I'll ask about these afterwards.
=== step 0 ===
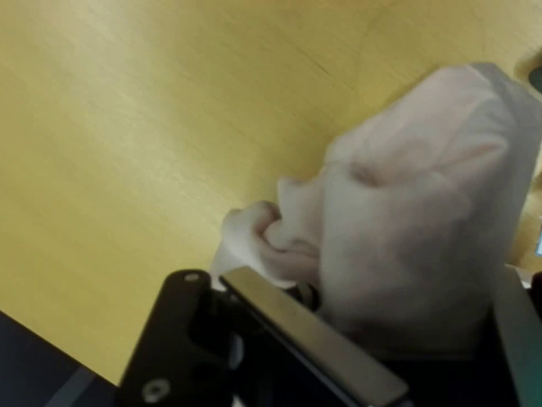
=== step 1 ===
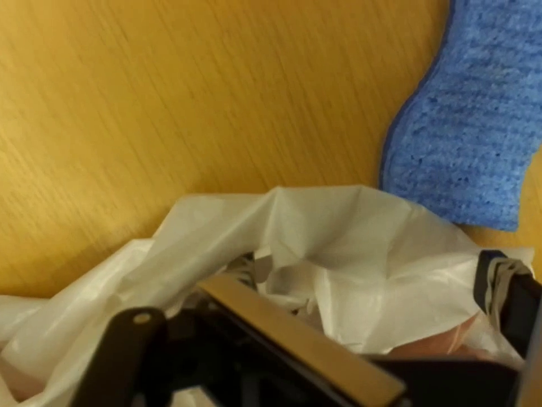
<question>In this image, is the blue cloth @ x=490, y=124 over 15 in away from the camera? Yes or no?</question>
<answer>no</answer>
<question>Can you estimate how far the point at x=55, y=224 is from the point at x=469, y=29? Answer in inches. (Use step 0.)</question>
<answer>24.8 in</answer>
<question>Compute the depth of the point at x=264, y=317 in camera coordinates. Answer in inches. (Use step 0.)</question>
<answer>3.9 in</answer>
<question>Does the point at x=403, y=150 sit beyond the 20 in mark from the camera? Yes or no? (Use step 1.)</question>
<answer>no</answer>
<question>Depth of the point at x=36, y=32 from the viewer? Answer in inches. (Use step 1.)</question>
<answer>8.0 in</answer>
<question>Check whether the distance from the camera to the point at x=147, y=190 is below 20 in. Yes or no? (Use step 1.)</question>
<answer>yes</answer>
